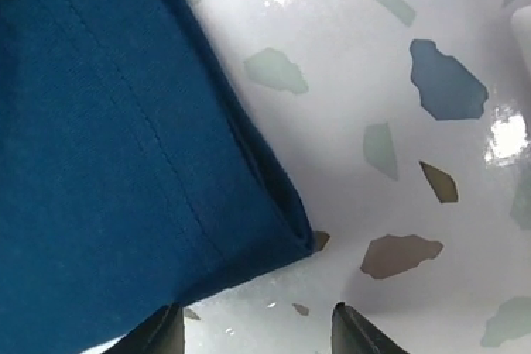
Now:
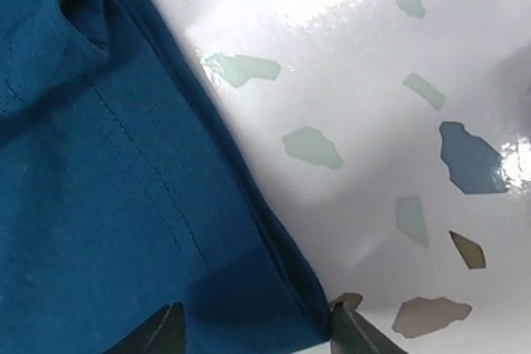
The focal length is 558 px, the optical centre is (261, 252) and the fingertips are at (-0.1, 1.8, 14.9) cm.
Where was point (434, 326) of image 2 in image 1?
[404, 266]
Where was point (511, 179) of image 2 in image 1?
[485, 104]
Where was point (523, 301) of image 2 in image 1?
[496, 237]
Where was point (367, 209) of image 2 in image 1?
[334, 138]
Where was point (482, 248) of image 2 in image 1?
[454, 180]
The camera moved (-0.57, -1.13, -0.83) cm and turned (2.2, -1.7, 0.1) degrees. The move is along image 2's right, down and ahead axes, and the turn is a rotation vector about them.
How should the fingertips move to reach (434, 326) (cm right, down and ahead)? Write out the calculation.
Same point in image 1: (404, 266)
Lens distortion: small
Corrected for the turn = (404, 266) rotated by (-2.2, 1.7, -0.1) degrees = (422, 287)
Disparity in y = 287 - 326 = -39 px
Pixels from centre = 287 - 252 = 35 px
Depth = (focal length * move down - pixels from centre * move ahead) / disparity = (558 * (-1.13) - 35 * (-0.83)) / (-39) = (-630.54 - (-29.05)) / (-39) = -601.49 / (-39) = 15.4 cm
Right of the camera = (x - centre x) * depth / focal length = (434 - 261) * 15.4 / 558 = 4.8 cm
Down from the camera = (y - centre y) * depth / focal length = (326 - 252) * 15.4 / 558 = 2.0 cm
From the fingertips = (right, down, depth) - fingertips = (4.8, 2.0, 15.4) - (-0.1, 1.8, 14.9) = (4.9, 0.2, 0.5) cm
Between the fingers? maybe
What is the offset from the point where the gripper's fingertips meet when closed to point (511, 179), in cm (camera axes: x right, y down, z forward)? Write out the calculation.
Same point in image 1: (485, 104)
Lens distortion: small
Corrected for the turn = (485, 104) rotated by (-2.2, 1.7, -0.1) degrees = (502, 125)
Disparity in y = 125 - 179 = -54 px
Pixels from centre = 125 - 252 = -127 px
Depth = (focal length * move down - pixels from centre * move ahead) / disparity = (558 * (-1.13) - (-127) * (-0.83)) / (-54) = (-630.54 - 105.41) / (-54) = -735.95 / (-54) = 13.6 cm
Right of the camera = (x - centre x) * depth / focal length = (511 - 261) * 13.6 / 558 = 6.1 cm
Down from the camera = (y - centre y) * depth / focal length = (179 - 252) * 13.6 / 558 = -1.8 cm
From the fingertips = (right, down, depth) - fingertips = (6.1, -1.8, 13.6) - (-0.1, 1.8, 14.9) = (6.2, -3.6, -1.3) cm
Between the fingers? no
